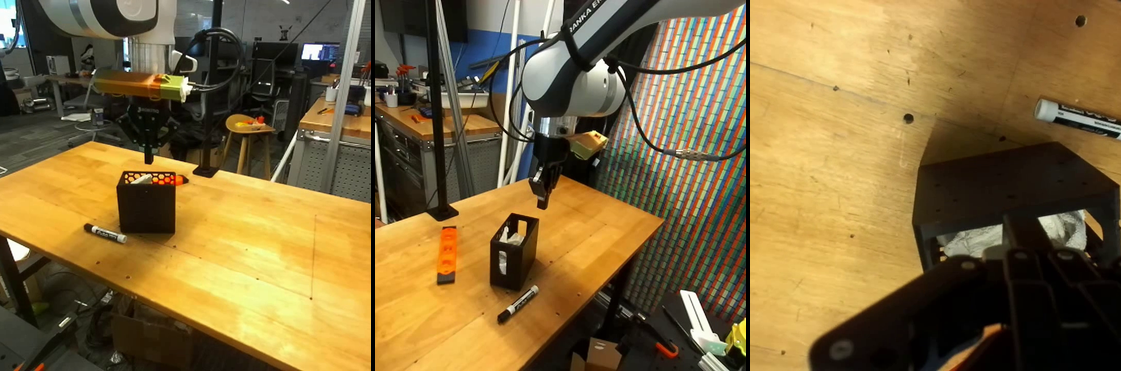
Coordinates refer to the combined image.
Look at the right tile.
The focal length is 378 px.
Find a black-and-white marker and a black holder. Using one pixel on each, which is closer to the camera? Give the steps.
Black-and-white marker: at (1096, 123), depth ~ 34.1 cm
Black holder: at (1010, 180), depth ~ 28.4 cm
Depths: 28.4 < 34.1
Answer: black holder
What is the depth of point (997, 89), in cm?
34.4
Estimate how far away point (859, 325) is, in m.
0.092
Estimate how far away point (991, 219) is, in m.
0.234
